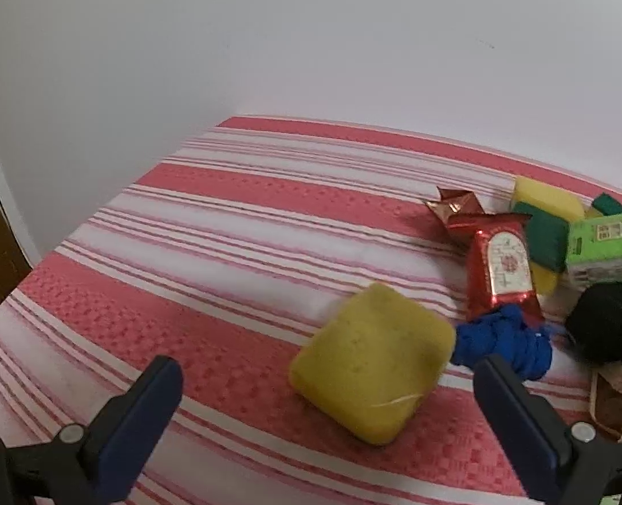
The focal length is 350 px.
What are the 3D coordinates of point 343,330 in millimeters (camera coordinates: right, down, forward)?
(15, 38, 165)

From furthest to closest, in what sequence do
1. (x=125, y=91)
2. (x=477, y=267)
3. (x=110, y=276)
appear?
(x=125, y=91)
(x=110, y=276)
(x=477, y=267)

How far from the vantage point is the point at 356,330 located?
0.541 ft

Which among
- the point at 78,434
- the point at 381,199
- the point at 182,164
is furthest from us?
the point at 182,164

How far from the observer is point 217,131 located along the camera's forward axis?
472mm

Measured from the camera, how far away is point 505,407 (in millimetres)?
78

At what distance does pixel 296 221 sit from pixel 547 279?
0.201 metres

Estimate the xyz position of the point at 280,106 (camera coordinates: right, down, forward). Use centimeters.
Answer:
(-4.4, -20.7, 46.5)

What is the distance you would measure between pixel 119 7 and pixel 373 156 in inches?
20.05

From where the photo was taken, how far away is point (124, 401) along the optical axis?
76mm

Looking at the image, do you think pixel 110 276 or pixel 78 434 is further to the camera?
pixel 110 276

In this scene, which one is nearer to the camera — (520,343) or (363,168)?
(520,343)

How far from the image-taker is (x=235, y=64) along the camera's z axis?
44.4cm

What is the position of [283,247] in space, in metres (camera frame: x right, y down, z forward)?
(-0.021, -0.004, 0.265)

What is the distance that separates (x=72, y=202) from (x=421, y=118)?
2.898ft

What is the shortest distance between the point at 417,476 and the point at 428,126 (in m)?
0.402

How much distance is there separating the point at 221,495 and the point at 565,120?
0.502 metres

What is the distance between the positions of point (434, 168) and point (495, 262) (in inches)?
8.05

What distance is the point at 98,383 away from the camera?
0.170m

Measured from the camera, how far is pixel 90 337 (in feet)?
0.646

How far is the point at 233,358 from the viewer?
0.189m

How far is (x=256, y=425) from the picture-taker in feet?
0.515
